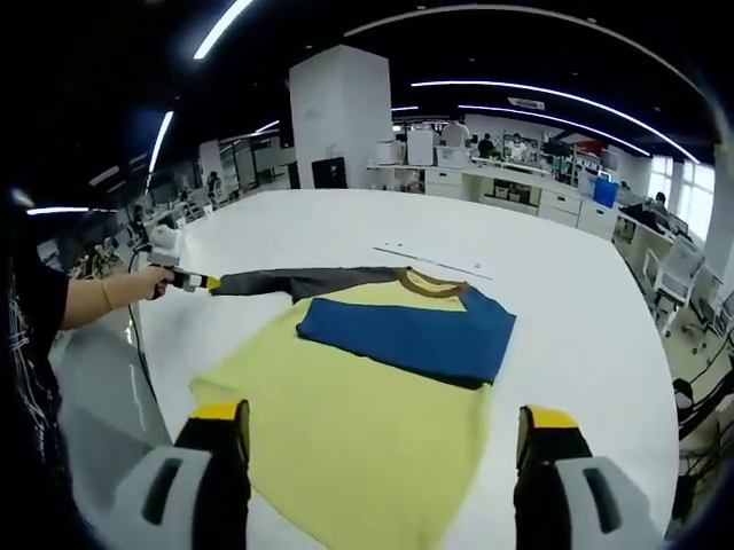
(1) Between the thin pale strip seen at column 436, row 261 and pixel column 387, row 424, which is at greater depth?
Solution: the thin pale strip seen at column 436, row 261
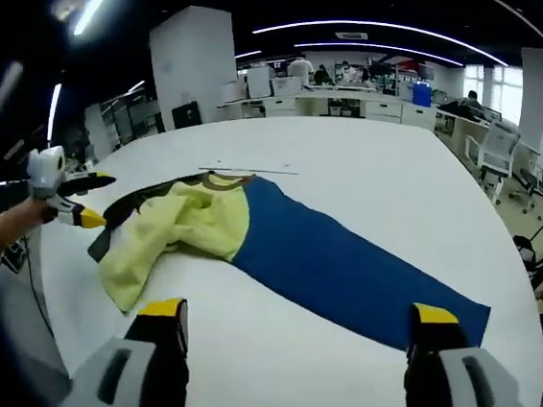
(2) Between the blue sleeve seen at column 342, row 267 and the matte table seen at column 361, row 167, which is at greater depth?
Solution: the matte table
